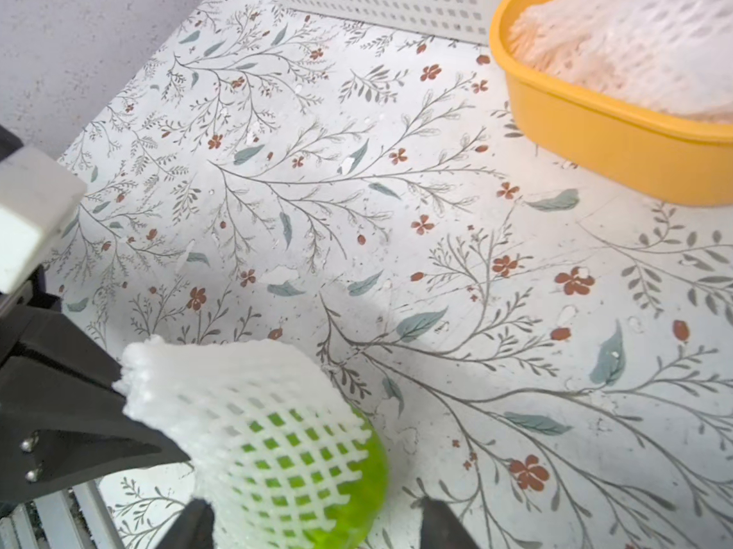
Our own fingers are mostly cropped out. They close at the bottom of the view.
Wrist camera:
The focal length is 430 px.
- the yellow tray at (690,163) alignment move from the tool axis (cm): right: 16.6 and up: 4.6
- the yellow tray depth along approach from fingertips (cm): 13.2
